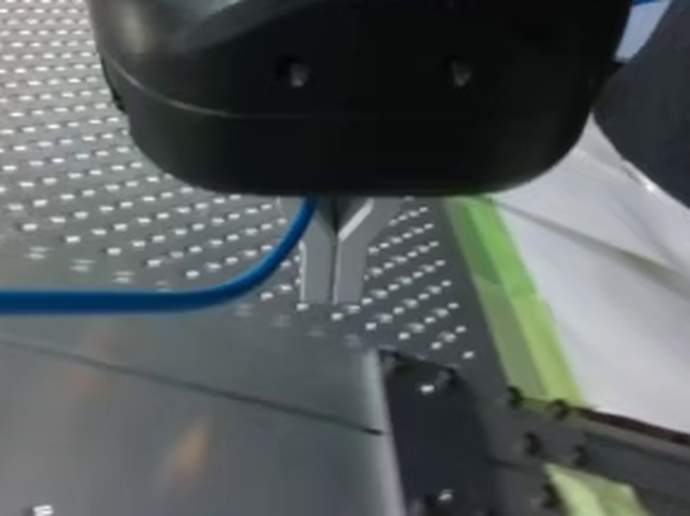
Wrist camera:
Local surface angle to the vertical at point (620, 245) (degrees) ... 87
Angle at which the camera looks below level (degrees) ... 32
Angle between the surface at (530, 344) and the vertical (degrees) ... 90
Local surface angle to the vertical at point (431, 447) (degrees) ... 89
